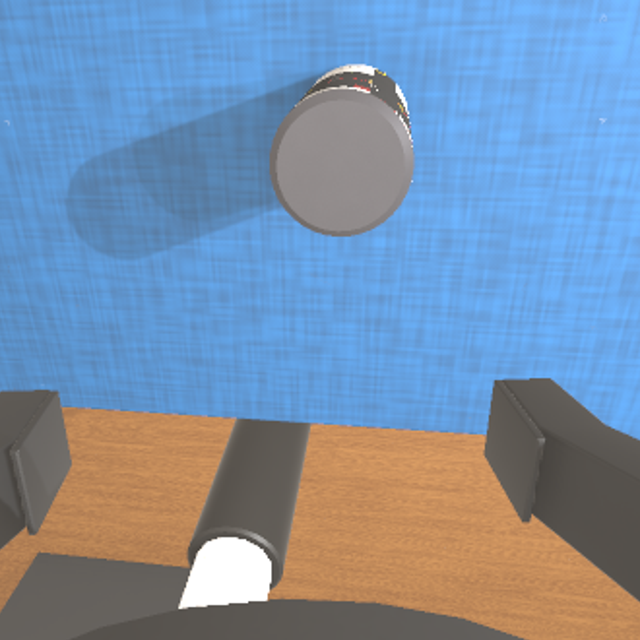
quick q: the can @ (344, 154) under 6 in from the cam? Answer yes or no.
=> No.
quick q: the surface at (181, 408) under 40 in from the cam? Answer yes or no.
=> Yes.
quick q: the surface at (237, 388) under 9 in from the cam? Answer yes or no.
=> No.
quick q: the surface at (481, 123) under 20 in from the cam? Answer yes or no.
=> Yes.
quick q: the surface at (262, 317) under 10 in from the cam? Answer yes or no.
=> No.
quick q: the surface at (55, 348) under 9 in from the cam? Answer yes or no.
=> No.
